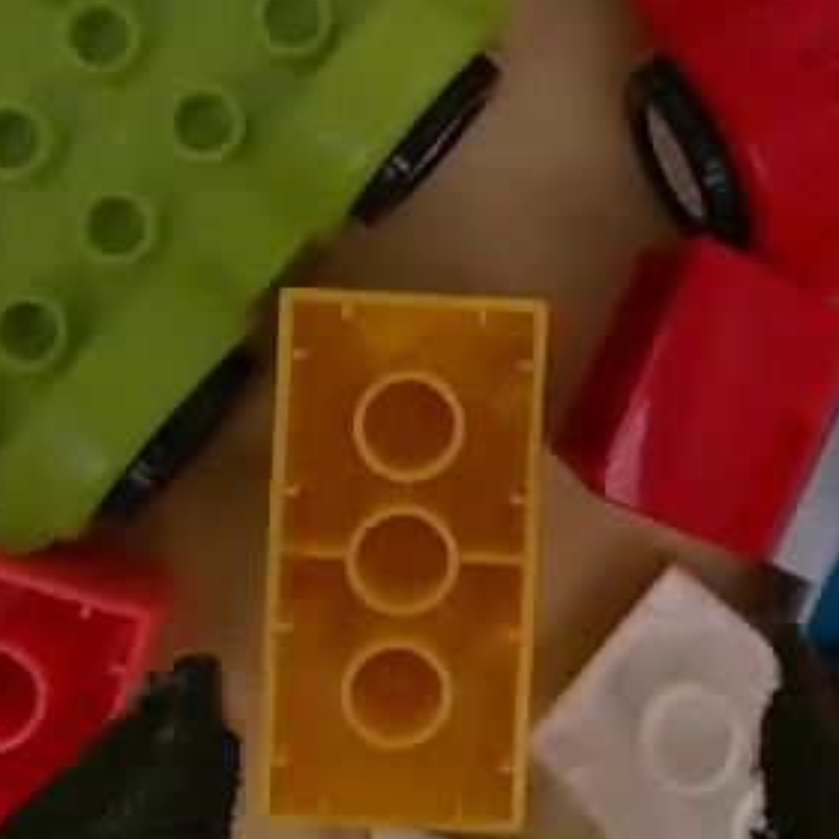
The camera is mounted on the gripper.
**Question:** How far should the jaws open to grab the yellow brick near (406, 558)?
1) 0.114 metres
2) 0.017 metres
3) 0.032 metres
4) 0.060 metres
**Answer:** 3

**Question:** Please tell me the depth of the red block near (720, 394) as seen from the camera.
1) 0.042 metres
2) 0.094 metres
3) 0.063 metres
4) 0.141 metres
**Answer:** 4

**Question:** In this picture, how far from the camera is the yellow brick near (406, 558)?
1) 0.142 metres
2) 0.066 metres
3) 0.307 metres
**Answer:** 1

